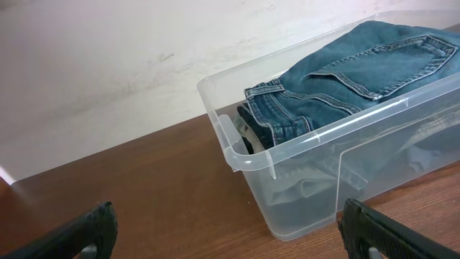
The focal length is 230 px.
The alignment correction needed for the garment at column 387, row 58 in the gripper's frame is 217 mm to the right and 20 mm up.
Straight-line range from the fingertips to the container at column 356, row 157: 180 mm.
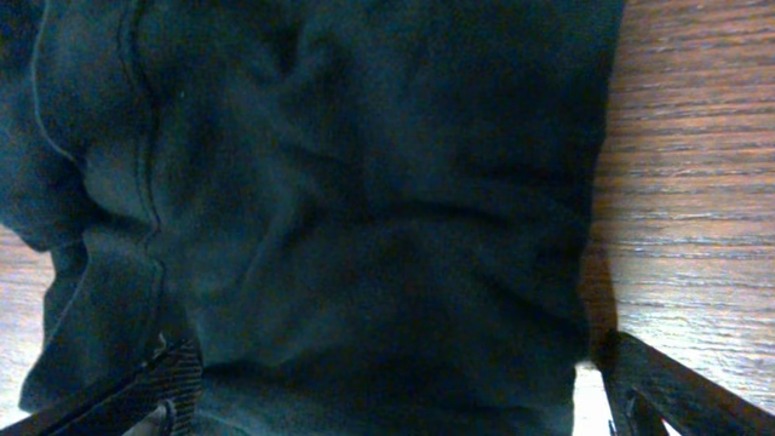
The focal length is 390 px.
The alignment correction needed for the black garment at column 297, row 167 in the gripper's frame is 21 mm to the left and 43 mm up.
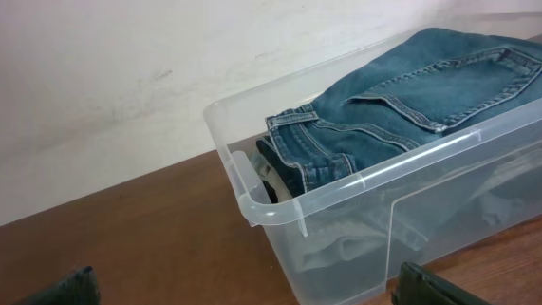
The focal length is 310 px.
The alignment correction needed for the garment at column 454, row 77 in the gripper's frame is 216 mm to the right and 20 mm up.
